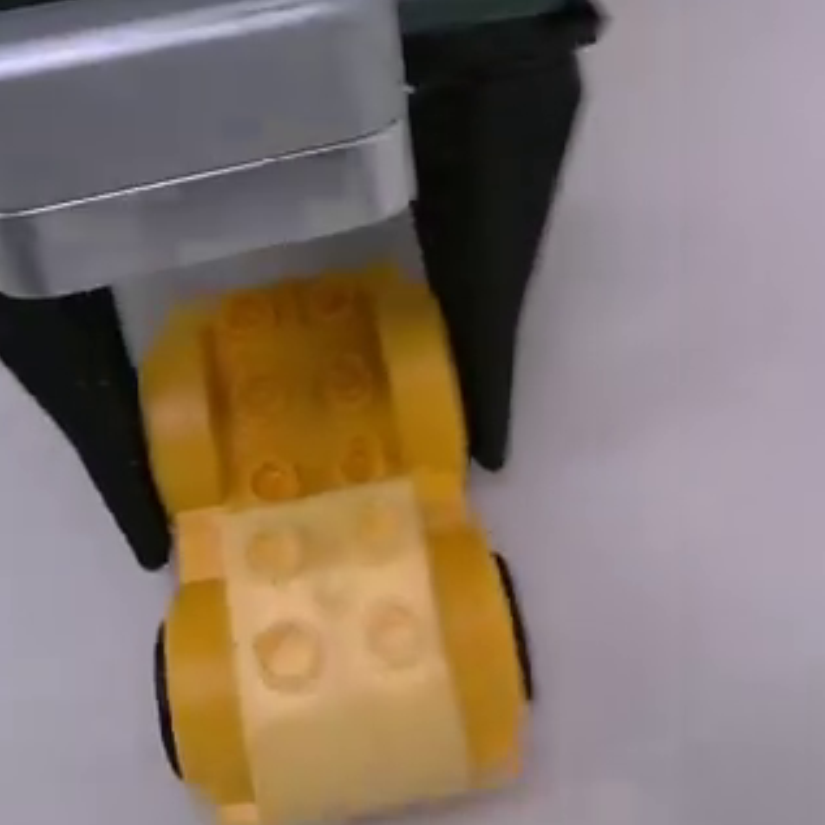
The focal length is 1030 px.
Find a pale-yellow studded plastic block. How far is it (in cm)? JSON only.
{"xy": [339, 641], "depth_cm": 15.3}
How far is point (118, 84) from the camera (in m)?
0.089
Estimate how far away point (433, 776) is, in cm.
15.6
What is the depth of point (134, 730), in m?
0.185
